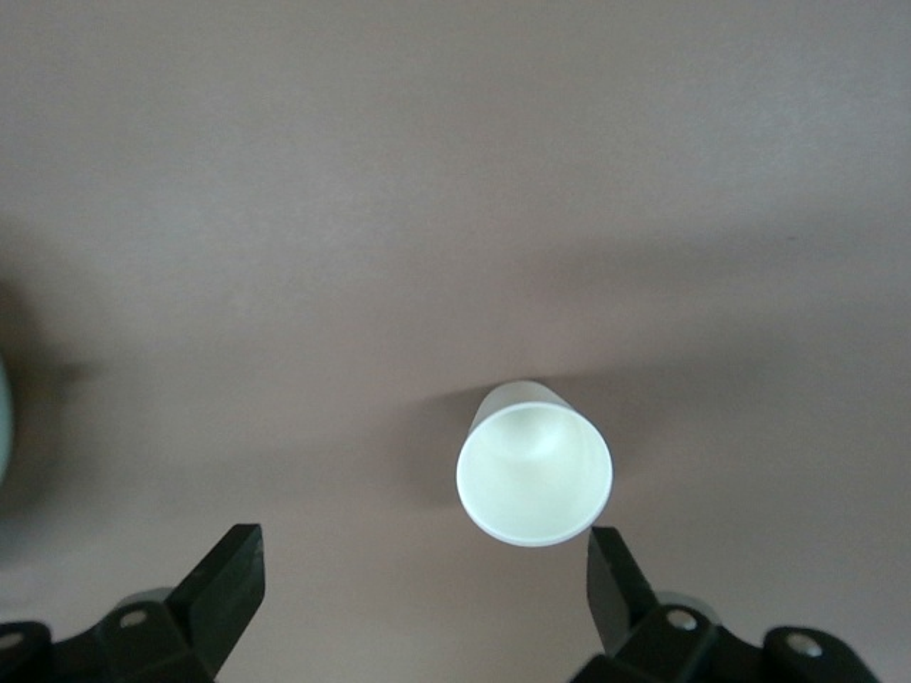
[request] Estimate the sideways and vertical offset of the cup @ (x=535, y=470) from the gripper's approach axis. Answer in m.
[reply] 0.057 to the right, 0.030 down
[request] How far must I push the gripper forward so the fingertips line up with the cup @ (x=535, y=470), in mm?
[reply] 178
